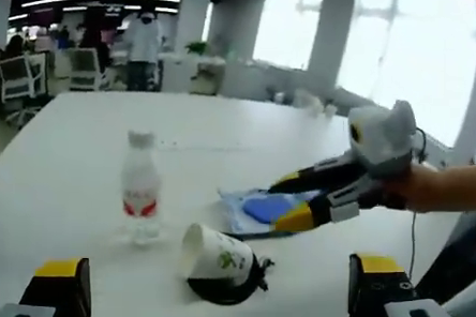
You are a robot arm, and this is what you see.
Would a gripper moving from the bottle near column 140, row 179 to the white paper cup near column 212, row 256 need to go leftward in the frame?
no
If a hook dragged the bottle near column 140, row 179 horizontally until it reached the nearer side edge of the picture, would it move left or right?
left
If y grows downward from the top of the photo, does the white paper cup near column 212, row 256 have a bigger y than the bottle near column 140, row 179?
yes
